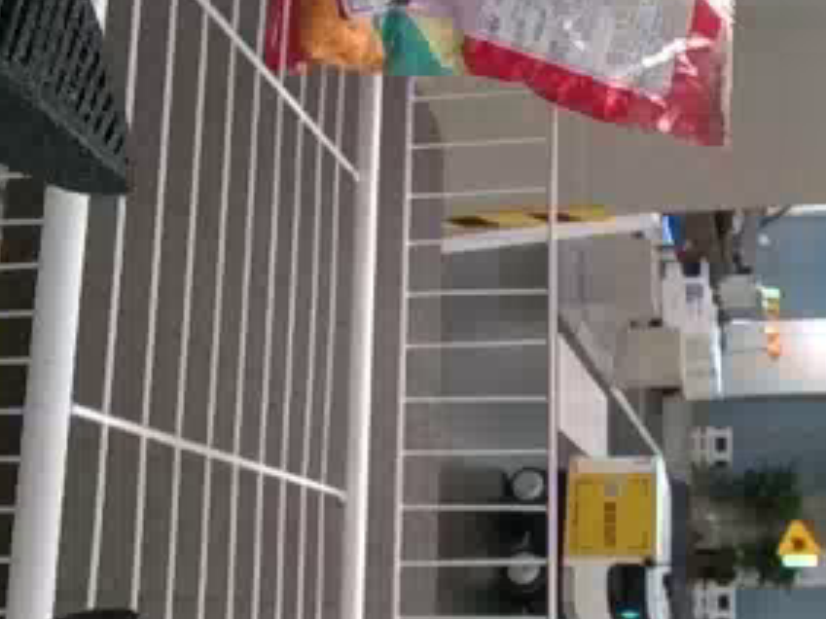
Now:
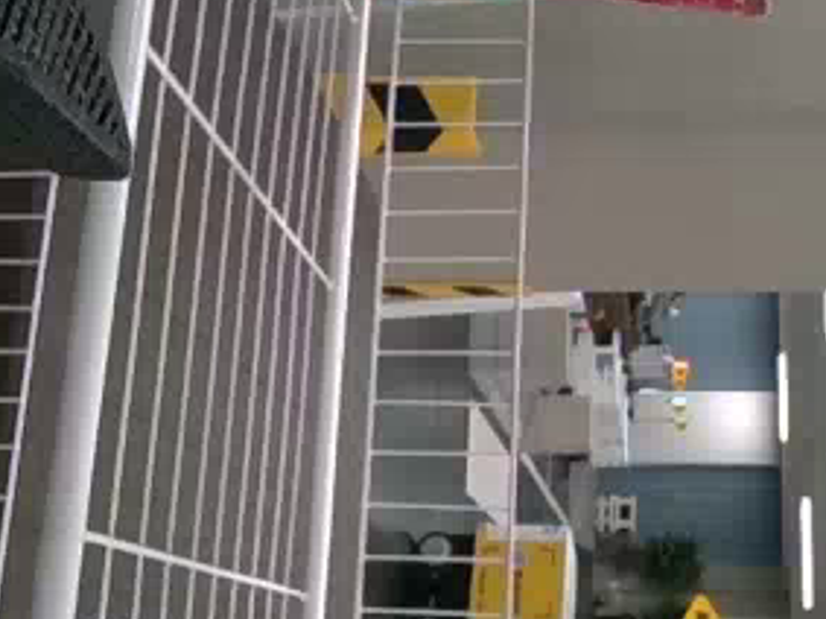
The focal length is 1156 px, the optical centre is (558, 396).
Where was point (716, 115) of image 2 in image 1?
[786, 15]
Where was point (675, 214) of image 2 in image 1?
[750, 125]
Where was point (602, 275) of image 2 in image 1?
[679, 195]
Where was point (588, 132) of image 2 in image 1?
hidden
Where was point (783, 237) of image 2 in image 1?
out of view
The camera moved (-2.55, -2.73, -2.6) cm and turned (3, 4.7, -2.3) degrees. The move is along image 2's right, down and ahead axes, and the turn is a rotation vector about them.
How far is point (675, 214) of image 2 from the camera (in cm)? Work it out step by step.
Same point in image 1: (750, 125)
Lens distortion: small
Corrected for the turn = (750, 125) rotated by (-3, -4.7, 2.3) degrees = (661, 196)
Parallax in y = 196 - 214 = -18 px
Pixels from centre = 196 - 396 = -200 px
Depth = (focal length * move down - pixels from centre * move ahead) / parallax = (1156 * (-2.73) - (-200) * (-2.6)) / (-18) = (-3155.88 - 520) / (-18) = -3675.88 / (-18) = 204.2 cm
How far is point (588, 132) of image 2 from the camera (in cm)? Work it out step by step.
Same point in image 1: hidden, so can't triangulate
Estimated depth ~ 179.4 cm
